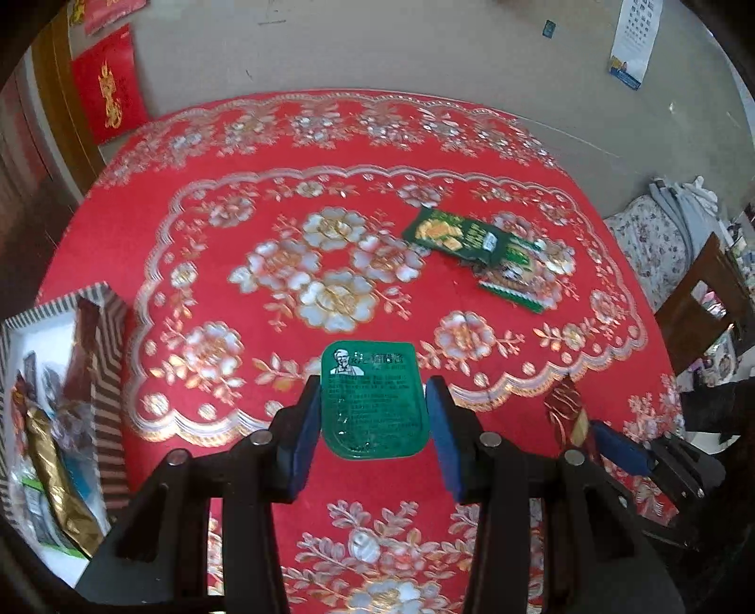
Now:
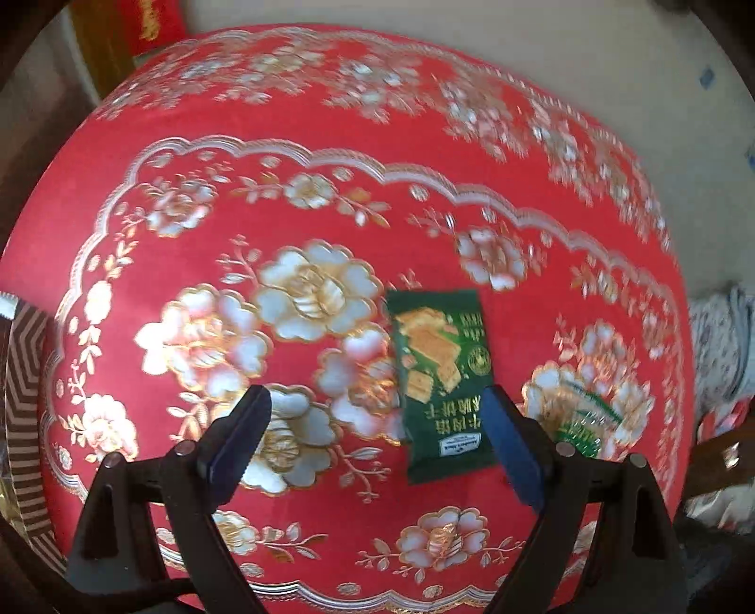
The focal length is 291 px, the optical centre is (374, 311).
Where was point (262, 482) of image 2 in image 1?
[339, 325]
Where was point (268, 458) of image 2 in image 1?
[339, 310]
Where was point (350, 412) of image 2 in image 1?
[375, 273]
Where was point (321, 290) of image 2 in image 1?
[337, 227]
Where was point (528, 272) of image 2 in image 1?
[443, 197]
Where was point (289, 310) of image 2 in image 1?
[324, 238]
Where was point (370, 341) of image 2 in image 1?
[372, 241]
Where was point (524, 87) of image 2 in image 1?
[412, 100]
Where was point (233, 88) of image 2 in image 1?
[226, 147]
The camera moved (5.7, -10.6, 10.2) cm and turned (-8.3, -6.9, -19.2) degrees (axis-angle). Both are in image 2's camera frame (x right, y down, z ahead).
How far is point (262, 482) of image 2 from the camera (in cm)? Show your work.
Same point in image 1: (339, 325)
Lens distortion: too large to triangulate
Depth ≈ 11.3 cm
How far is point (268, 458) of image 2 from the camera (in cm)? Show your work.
Same point in image 1: (339, 310)
Lens distortion: too large to triangulate
Depth ≈ 11.8 cm
